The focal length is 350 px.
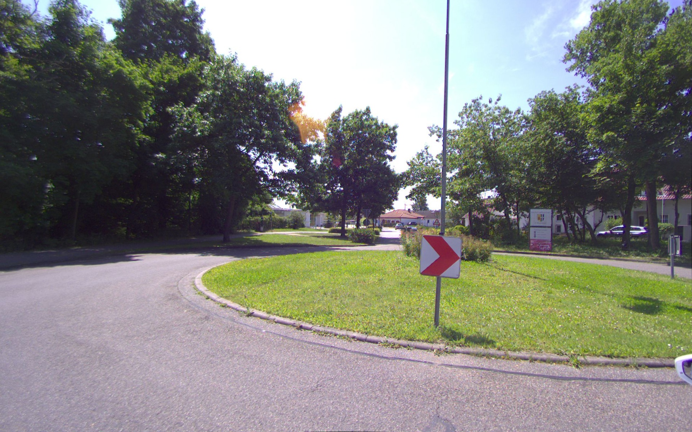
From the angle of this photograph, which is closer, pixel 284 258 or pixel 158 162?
pixel 284 258

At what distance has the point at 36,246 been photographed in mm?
14238

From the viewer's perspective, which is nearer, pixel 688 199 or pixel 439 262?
pixel 439 262

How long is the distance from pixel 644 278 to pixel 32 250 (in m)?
19.2

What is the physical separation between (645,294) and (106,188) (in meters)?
22.4

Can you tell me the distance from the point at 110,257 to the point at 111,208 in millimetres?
8744

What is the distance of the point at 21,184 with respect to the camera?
1334 cm

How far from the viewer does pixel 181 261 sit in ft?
37.6

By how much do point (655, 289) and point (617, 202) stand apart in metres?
24.7

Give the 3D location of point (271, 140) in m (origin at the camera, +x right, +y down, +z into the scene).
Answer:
(-3.73, -3.63, 17.20)

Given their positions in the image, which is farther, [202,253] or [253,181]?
[253,181]

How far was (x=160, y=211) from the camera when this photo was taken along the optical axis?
2382 centimetres

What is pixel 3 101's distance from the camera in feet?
45.2

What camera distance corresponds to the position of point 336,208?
41.7m

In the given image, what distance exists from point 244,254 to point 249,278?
6.82m

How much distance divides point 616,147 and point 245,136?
64.3ft

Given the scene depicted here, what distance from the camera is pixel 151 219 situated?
23.2 m

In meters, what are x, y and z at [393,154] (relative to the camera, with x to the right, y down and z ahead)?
(4.44, -6.04, 34.84)

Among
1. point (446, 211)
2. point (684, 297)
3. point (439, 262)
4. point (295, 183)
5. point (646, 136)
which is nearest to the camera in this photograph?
point (439, 262)

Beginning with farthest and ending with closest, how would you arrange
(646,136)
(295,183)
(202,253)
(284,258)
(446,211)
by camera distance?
(446,211)
(295,183)
(646,136)
(202,253)
(284,258)

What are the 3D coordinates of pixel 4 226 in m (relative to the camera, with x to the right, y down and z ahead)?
(-12.54, 0.27, 12.92)

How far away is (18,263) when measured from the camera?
10.8 metres

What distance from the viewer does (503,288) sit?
685 cm
